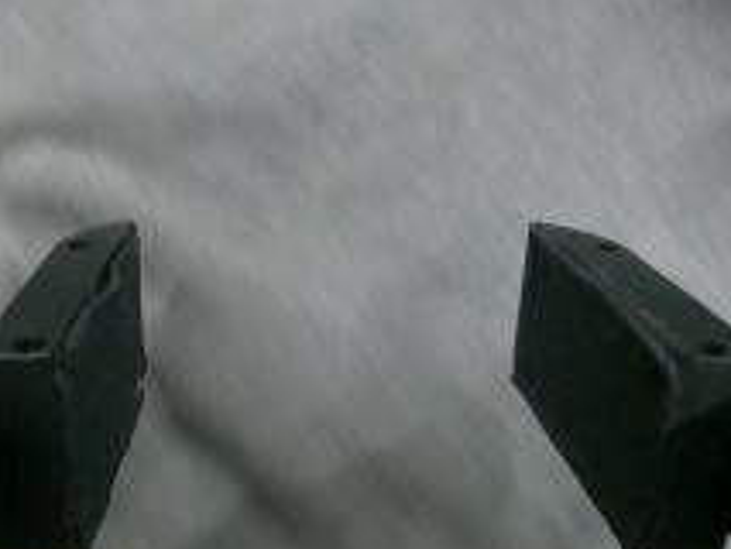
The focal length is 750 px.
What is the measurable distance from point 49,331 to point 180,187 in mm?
70

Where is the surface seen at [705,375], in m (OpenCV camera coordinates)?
(0.029, 0.009, 0.070)

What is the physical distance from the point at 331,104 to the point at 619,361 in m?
0.081

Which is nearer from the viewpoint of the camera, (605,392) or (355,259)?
(605,392)

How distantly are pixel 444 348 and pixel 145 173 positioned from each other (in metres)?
0.062

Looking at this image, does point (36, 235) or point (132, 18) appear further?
point (132, 18)

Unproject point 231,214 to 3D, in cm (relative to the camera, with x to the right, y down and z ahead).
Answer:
(-2.4, -1.1, 13.1)

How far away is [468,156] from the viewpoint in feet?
0.464

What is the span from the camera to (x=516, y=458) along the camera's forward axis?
0.105 m

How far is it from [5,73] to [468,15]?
9.5 centimetres

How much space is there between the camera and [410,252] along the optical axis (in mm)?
133

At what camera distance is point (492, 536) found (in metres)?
0.098

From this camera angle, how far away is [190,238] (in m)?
0.127

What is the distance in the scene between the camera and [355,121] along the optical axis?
0.459 ft

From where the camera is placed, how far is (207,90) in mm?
140

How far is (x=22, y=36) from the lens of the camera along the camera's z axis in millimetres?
144

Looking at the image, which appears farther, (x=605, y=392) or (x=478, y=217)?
(x=478, y=217)
